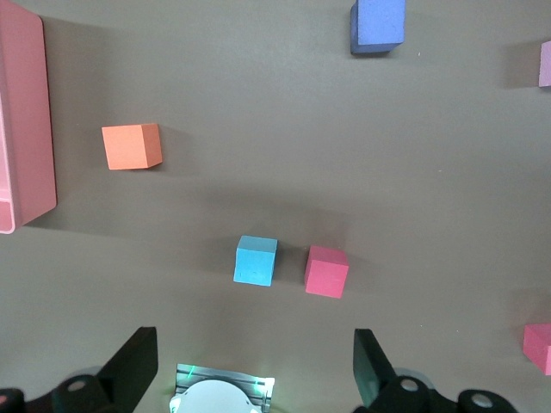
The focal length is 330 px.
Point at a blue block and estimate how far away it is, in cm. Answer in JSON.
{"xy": [255, 257], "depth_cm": 52.2}
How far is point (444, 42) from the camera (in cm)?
47.9
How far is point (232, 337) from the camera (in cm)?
64.2
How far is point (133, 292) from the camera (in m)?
0.62
